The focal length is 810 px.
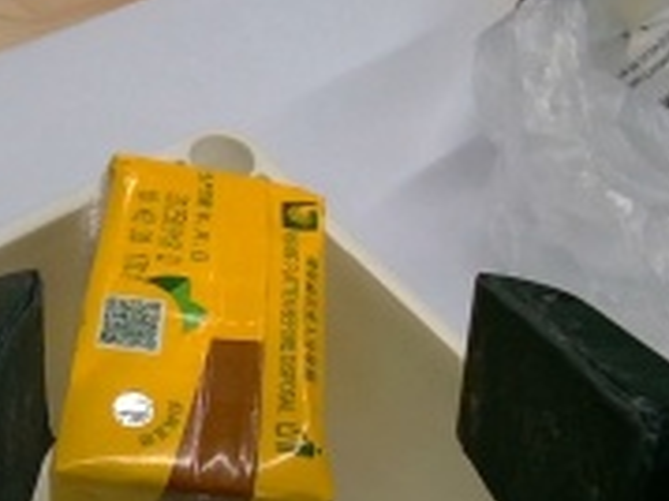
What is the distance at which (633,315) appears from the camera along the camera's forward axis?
0.253 m

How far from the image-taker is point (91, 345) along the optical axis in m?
0.120

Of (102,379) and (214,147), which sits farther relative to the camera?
(214,147)

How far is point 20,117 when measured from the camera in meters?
0.291

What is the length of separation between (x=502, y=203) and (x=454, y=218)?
2.6 cm

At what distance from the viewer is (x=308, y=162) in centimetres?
31.6

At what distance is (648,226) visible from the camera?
246 mm

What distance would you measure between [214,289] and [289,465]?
0.032 meters

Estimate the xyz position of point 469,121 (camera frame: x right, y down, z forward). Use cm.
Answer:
(5.2, -5.2, 35.3)

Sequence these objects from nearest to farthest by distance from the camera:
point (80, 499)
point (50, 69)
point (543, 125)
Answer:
1. point (80, 499)
2. point (543, 125)
3. point (50, 69)

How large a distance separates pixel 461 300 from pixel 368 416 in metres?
0.099

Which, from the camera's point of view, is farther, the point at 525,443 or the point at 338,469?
the point at 338,469

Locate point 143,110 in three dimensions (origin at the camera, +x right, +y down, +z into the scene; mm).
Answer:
(-73, -54, 310)

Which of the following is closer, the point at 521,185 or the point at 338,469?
the point at 338,469

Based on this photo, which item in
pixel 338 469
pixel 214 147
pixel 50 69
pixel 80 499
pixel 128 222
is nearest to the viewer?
pixel 80 499

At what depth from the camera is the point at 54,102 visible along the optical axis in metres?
0.300

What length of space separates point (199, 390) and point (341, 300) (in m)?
0.075

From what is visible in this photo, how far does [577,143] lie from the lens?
0.809ft

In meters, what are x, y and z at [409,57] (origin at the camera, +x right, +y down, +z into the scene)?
(0.030, -0.082, 0.369)

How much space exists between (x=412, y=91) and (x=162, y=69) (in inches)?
4.11

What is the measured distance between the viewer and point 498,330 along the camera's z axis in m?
0.100

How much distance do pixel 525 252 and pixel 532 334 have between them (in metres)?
0.195

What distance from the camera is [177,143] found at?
30.4cm
